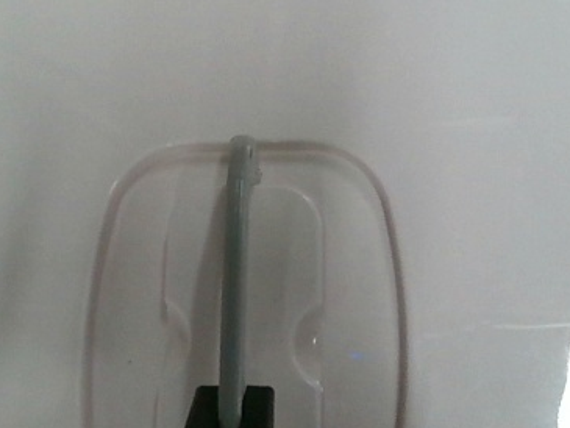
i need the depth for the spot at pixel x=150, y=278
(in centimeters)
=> 18.8 cm.
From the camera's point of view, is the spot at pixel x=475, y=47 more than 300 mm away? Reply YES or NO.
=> NO.
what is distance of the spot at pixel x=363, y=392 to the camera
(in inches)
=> 7.0 in.
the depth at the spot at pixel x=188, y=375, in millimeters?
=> 182 mm.
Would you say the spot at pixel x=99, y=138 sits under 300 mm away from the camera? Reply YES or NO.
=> YES.
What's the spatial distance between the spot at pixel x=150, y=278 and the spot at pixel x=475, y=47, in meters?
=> 0.124 m.
